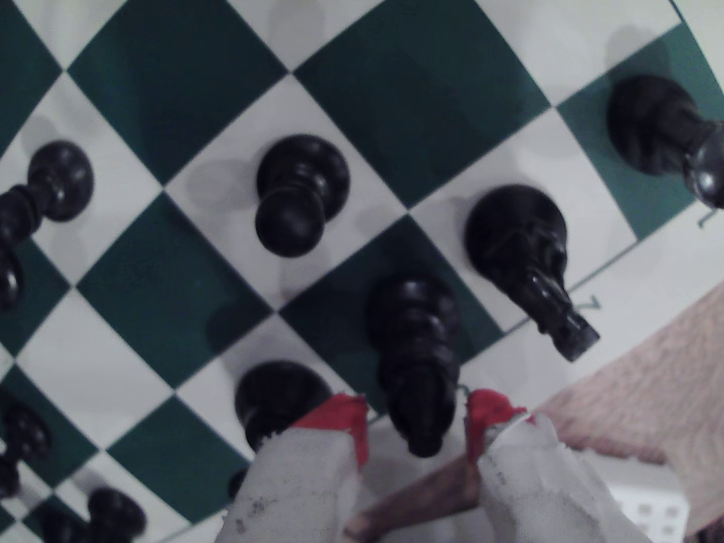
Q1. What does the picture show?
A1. A gripper with red-tipped fingers is over black chess pieces on a green and white board, seen from above.

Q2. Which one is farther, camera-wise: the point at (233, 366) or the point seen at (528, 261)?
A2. the point at (233, 366)

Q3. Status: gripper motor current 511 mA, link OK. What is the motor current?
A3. The gripper motor current is 511 mA.

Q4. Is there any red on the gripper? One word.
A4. Yes

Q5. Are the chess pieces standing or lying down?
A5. The chess pieces are standing upright on the board.

